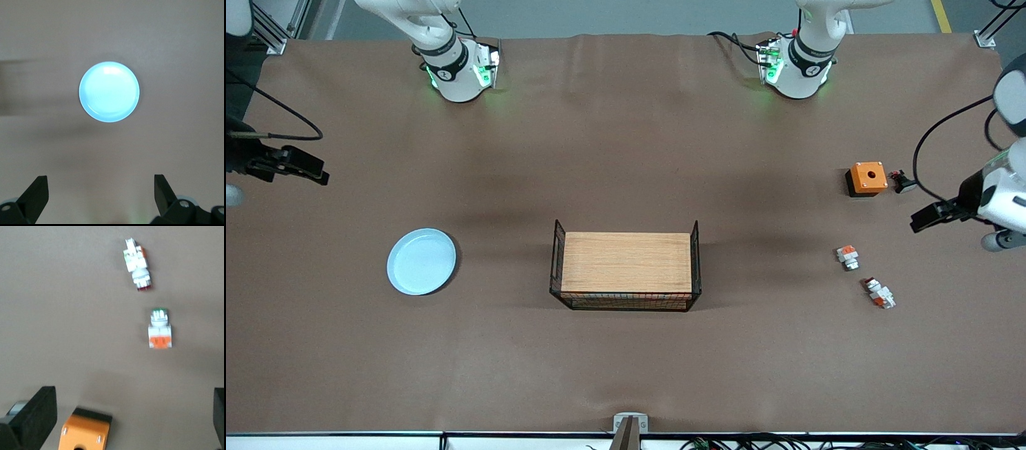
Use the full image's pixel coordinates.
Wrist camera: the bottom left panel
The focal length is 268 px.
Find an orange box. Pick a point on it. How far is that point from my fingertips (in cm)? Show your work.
Where the fingertips would meet: pixel (135, 402), depth ≈ 16.4 cm
Orange box: pixel (82, 441), depth ≈ 42.6 cm
Forward = object depth - fingertip depth = 42.6 - 16.4 = 26.2 cm
Right of the fingertips ≈ -10.0 cm
Down from the fingertips ≈ 16.3 cm
Total distance = √(forward² + right² + down²) = √(26.2² + (-10.0)² + 16.3²) = 32.4 cm
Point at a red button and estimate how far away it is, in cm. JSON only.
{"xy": [138, 263], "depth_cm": 42.0}
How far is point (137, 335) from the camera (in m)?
0.47
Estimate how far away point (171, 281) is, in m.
0.45
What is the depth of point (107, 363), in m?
0.47
